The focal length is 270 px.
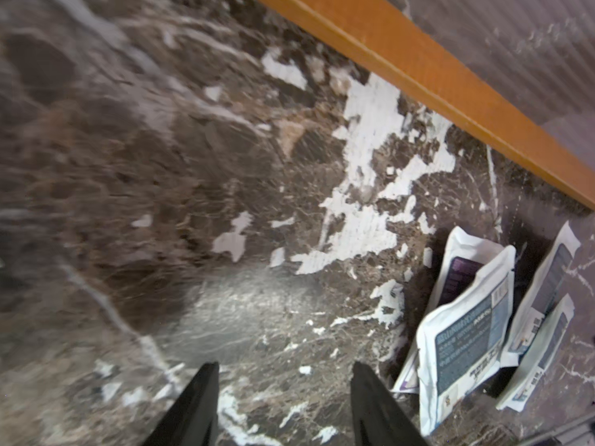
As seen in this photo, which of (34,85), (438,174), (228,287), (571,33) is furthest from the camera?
(571,33)

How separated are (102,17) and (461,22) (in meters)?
0.166

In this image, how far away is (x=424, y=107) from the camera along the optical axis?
5.96 inches

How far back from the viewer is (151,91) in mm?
91

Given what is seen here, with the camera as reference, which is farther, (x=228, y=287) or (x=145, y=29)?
(x=228, y=287)

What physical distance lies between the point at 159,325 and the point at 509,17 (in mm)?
242

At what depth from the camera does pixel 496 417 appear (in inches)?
12.04

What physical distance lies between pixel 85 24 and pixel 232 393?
0.496 ft

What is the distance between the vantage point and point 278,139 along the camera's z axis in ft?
0.382

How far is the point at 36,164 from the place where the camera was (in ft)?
0.266

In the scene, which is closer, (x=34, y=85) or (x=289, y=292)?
(x=34, y=85)

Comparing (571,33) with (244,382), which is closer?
(244,382)

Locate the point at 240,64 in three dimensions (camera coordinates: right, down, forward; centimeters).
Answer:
(-2.2, -5.6, 10.3)

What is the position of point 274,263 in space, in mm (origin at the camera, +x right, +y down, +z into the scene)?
(-11, 18, 129)

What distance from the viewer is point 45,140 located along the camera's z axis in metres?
0.081

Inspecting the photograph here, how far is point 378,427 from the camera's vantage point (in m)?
0.071

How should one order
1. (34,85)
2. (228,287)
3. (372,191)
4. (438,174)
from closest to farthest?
(34,85) → (228,287) → (372,191) → (438,174)

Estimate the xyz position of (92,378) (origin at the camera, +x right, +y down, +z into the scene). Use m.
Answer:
(-0.081, 0.057, 0.102)

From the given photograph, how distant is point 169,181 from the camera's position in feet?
0.328

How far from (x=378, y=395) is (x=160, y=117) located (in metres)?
0.109

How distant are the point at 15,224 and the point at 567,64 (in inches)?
12.80

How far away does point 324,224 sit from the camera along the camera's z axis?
13.7cm

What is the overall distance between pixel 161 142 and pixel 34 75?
37 millimetres
